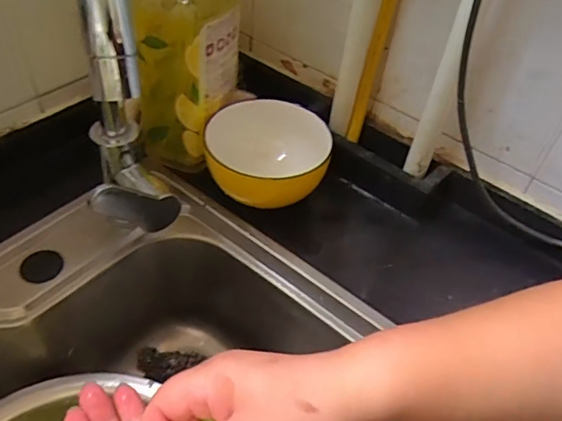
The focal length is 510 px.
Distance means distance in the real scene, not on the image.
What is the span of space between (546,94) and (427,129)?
11.7 cm

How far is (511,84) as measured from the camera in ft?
1.61

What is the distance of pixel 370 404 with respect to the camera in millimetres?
253

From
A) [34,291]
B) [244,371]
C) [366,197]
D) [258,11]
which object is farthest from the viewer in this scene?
[258,11]

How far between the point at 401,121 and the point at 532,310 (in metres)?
0.35

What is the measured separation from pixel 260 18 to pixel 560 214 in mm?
430

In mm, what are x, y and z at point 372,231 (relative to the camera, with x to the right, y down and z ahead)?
(102, 23, 561)

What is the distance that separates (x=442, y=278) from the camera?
521 millimetres

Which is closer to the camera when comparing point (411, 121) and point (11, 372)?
point (11, 372)

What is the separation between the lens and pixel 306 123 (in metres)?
0.58

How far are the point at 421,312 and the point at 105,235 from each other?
1.090 feet

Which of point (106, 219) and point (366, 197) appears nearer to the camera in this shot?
point (106, 219)

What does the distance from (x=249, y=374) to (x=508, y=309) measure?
162 mm

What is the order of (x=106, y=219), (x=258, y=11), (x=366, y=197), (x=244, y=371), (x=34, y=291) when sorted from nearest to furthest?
(x=244, y=371)
(x=34, y=291)
(x=106, y=219)
(x=366, y=197)
(x=258, y=11)

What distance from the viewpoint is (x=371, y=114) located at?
0.62 meters

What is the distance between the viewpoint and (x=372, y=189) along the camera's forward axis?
590 millimetres

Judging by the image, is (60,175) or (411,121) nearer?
(60,175)

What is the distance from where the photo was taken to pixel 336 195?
597 mm

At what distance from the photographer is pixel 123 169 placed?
48.2 centimetres

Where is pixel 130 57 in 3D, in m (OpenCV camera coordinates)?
(-0.070, -0.071, 0.236)

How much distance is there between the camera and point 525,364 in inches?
10.65

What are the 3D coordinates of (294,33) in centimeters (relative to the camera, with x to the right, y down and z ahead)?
(1.7, -22.4, 63.7)

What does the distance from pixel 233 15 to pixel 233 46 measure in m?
0.03
